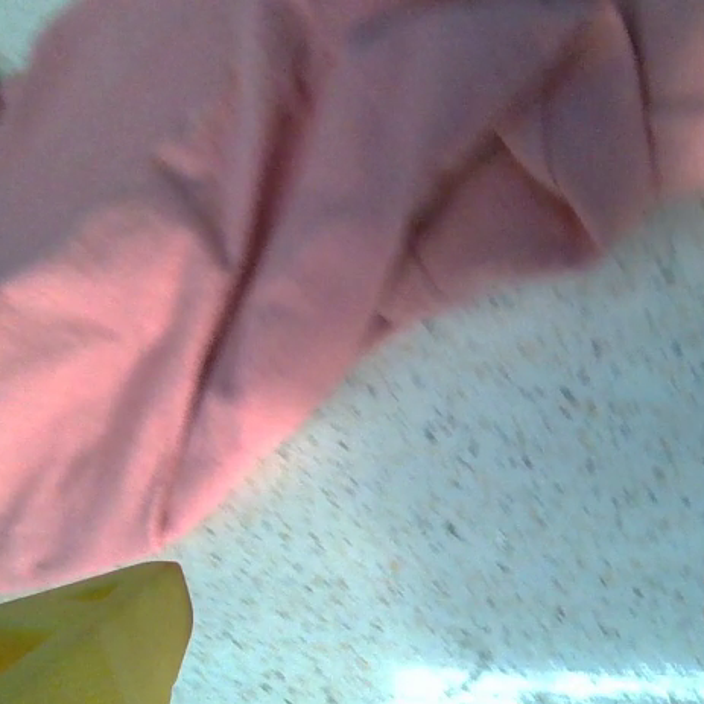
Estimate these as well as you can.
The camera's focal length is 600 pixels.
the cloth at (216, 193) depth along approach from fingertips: 14 cm
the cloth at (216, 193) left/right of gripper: left
